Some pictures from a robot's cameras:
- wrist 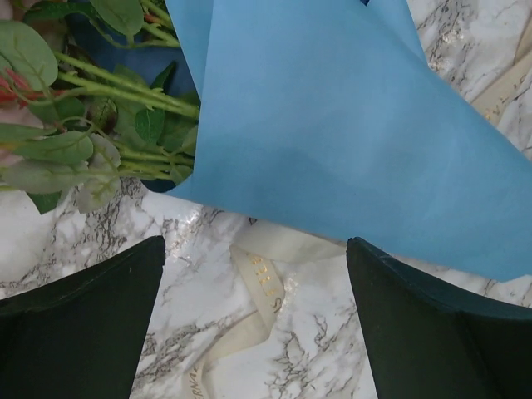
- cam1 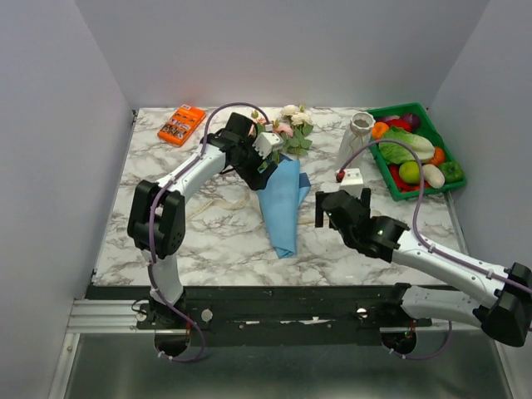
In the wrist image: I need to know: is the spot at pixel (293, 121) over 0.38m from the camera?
No.

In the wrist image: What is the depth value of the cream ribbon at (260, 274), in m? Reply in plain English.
That's 0.252m.

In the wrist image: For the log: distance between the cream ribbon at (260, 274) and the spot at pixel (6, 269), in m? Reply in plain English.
About 0.194m, straight-line.

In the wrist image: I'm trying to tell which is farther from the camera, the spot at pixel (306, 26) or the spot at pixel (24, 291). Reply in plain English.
Farther: the spot at pixel (24, 291)

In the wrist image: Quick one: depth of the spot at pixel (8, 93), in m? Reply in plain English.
Depth: 0.171m.

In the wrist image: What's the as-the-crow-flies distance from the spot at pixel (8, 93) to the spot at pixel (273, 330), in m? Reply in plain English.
It's about 0.235m.

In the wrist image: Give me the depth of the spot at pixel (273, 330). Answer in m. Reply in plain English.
Somewhere near 0.265m.

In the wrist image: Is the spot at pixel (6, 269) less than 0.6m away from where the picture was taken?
Yes.

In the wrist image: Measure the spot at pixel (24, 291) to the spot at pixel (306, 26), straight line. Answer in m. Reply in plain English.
About 0.275m.

